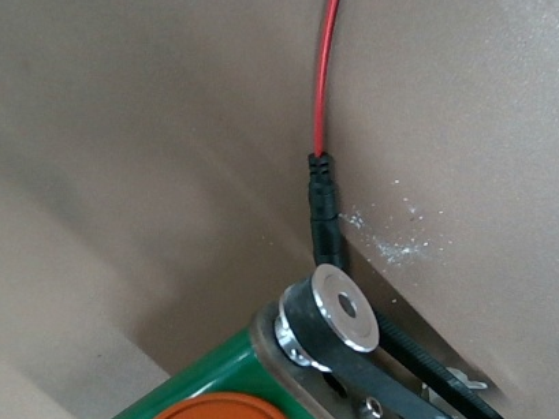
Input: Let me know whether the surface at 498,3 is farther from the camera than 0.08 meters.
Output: yes
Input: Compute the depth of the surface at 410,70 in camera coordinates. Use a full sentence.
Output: The surface at 410,70 sits 0.177 meters from the camera.
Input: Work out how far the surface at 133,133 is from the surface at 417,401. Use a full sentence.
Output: The straight-line distance between the surface at 133,133 and the surface at 417,401 is 0.140 meters.
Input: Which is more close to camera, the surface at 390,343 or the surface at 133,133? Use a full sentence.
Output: Of the surface at 390,343 and the surface at 133,133, nearest the camera position is the surface at 390,343.
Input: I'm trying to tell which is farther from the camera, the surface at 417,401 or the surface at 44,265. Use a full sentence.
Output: Out of the surface at 417,401 and the surface at 44,265, the one further from the camera is the surface at 44,265.
